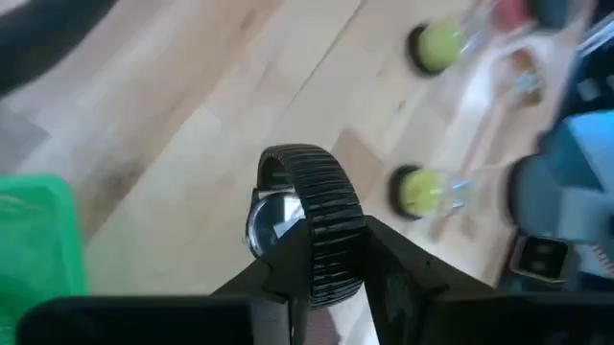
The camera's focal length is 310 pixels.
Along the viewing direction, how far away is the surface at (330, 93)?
It's 226 millimeters away.
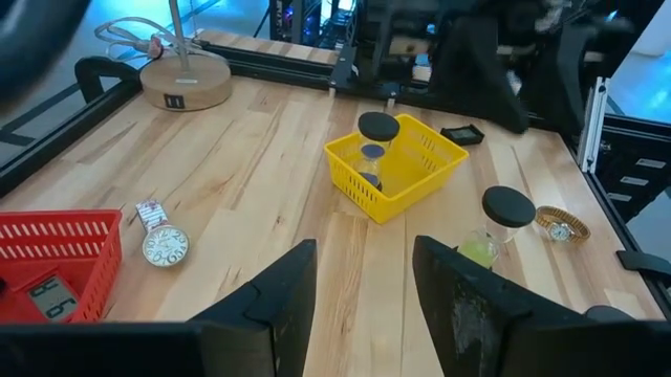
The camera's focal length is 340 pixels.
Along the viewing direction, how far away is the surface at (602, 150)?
It's 603 millimeters away.
